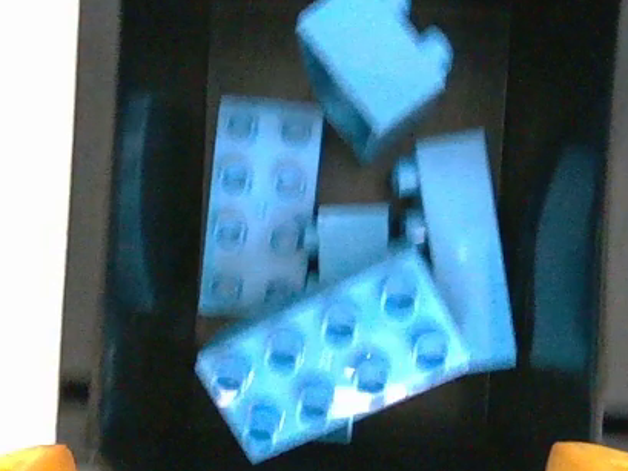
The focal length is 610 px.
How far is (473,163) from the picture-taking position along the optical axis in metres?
0.167

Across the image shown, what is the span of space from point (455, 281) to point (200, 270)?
0.277 feet

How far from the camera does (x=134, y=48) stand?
13.5 centimetres

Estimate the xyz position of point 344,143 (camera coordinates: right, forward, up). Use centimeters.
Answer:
(1.0, 19.9, 3.0)

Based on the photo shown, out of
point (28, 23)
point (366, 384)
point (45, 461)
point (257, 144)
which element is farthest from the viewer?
point (28, 23)

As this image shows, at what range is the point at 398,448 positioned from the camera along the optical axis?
0.632 ft

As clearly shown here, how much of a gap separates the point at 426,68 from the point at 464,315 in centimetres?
6.9

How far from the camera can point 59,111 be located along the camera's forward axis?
207 millimetres

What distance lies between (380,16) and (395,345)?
0.077m

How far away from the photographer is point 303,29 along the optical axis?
0.137 m

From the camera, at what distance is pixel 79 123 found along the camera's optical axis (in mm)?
126

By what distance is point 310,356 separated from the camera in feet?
0.493

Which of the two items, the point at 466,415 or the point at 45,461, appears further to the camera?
the point at 466,415

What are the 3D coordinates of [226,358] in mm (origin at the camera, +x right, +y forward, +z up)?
(-22, 153, -31)

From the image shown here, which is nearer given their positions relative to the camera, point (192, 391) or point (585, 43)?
point (585, 43)

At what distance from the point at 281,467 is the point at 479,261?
0.083 m

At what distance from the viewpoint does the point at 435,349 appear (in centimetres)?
14.7

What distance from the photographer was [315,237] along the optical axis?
175 millimetres

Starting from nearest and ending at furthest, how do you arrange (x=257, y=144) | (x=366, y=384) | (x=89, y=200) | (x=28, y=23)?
(x=89, y=200) → (x=366, y=384) → (x=257, y=144) → (x=28, y=23)

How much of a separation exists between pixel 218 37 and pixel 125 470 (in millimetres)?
136

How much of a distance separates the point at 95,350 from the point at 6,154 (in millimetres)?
115

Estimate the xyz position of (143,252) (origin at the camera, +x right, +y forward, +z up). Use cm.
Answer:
(-4.2, 14.8, -0.4)

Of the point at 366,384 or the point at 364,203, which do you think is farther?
the point at 364,203
